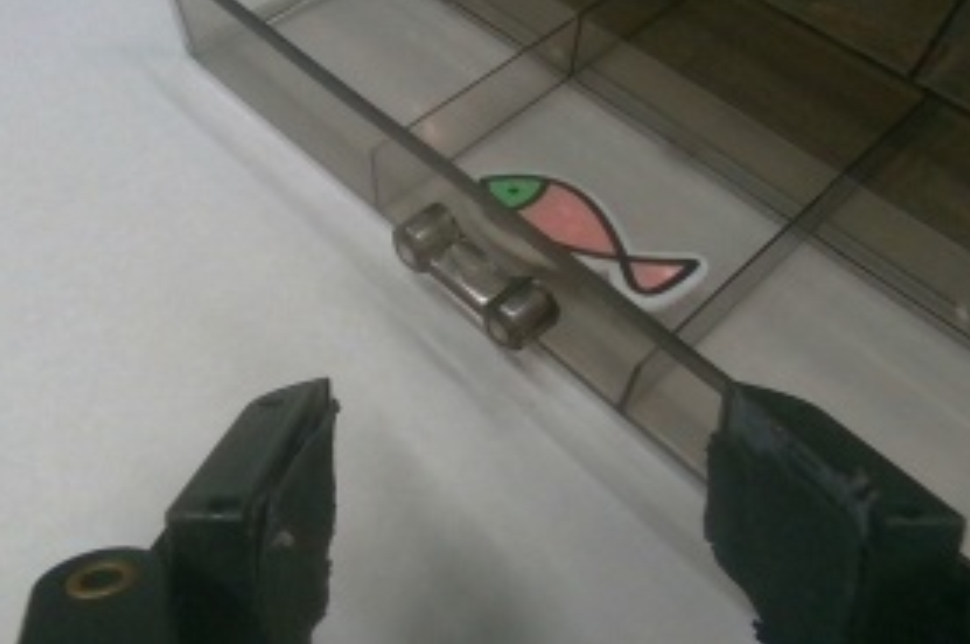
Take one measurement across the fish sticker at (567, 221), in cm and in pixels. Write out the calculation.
Actual size ~ 5.3 cm
Edge pixels: (487, 176), (688, 291)
Apparent size = sqrt((688 - 487)**2 + (291 - 176)**2) = 232 px
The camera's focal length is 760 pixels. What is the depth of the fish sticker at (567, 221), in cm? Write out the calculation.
Distance = focal length * actual size / apparent size = 760 * 5.3 / 232 = 17.4 cm
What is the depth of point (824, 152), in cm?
17.8
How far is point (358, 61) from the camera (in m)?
0.199
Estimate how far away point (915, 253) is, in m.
0.166
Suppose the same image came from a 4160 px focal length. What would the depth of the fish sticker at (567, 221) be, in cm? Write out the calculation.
Distance = focal length * actual size / apparent size = 4160 * 5.3 / 232 = 95.0 cm
